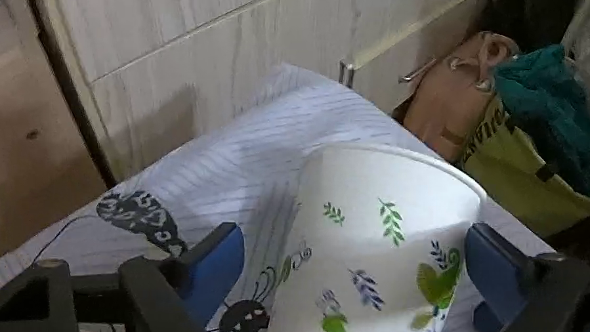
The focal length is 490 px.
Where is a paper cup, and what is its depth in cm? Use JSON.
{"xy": [375, 244], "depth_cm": 13.9}
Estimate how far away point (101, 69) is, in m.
0.413
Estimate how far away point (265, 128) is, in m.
0.240
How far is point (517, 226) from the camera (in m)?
0.220
